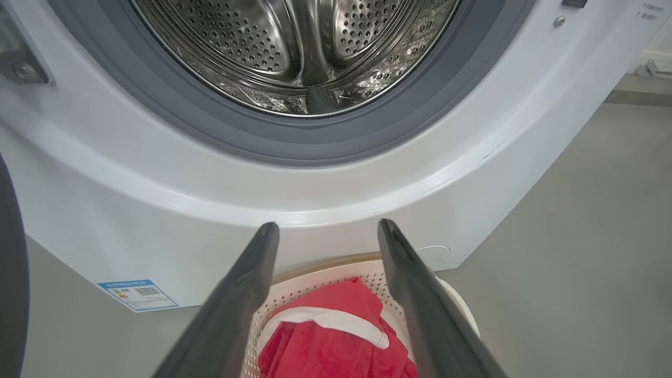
Q1. Give me the range from the camera to pixel <460, 129>.
[a] 26.5 centimetres
[b] 47.2 centimetres
A1. a

Q2. Please report the distance between the lens and pixel <322, 159>.
[a] 26.6 centimetres
[b] 57.1 centimetres
A2. a

Q3. Estimate the camera's range to pixel <194, 241>.
[a] 29.6 centimetres
[b] 18.3 centimetres
A3. a

Q4. distance pixel <322, 159> and pixel <616, 262>
[a] 52.0 centimetres
[b] 36.3 centimetres
[c] 74.3 centimetres
A4. c

Q5. Hey, which is nearer the camera, pixel <537, 37> or pixel <616, 262>?
[a] pixel <616, 262>
[b] pixel <537, 37>
A5. b

